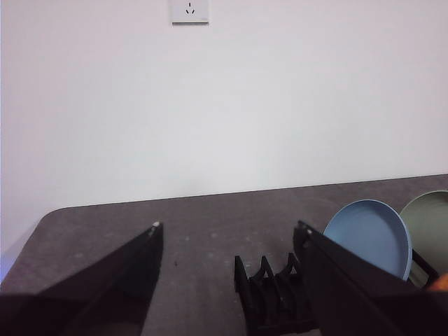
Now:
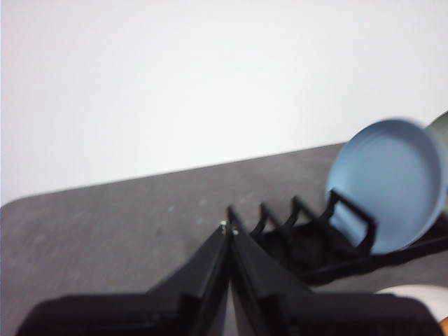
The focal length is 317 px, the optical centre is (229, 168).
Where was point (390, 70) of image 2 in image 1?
[395, 123]
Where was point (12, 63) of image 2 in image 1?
[64, 100]
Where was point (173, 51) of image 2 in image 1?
[201, 98]
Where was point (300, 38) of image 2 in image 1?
[315, 92]
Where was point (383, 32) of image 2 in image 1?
[393, 90]
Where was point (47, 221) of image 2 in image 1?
[84, 238]
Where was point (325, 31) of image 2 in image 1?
[338, 87]
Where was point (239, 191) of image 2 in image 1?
[246, 227]
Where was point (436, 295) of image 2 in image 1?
out of view
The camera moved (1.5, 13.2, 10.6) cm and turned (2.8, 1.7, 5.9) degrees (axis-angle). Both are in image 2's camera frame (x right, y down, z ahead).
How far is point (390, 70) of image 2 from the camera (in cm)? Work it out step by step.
Match in image 1: (395, 123)
Lens distortion: small
Without the rotation = (395, 123) rotated by (-2.8, -1.7, -5.9) degrees = (378, 123)
Disparity in y = 123 - 70 = 53 px
Pixels from centre = 123 - 168 = -45 px
Depth = (focal length * move down - pixels from centre * move ahead) / disparity = (317 * 13.2 - (-45) * 10.6) / 53 = (4184.4 - (-477)) / 53 = 4661.4 / 53 = 88.0 cm
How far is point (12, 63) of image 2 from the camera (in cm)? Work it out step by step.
Match in image 1: (64, 100)
Lens distortion: small
Without the rotation = (64, 100) rotated by (-2.8, -1.7, -5.9) degrees = (48, 133)
Disparity in y = 133 - 63 = 70 px
Pixels from centre = 133 - 168 = -35 px
Depth = (focal length * move down - pixels from centre * move ahead) / disparity = (317 * 13.2 - (-35) * 10.6) / 70 = (4184.4 - (-371)) / 70 = 4555.4 / 70 = 65.1 cm
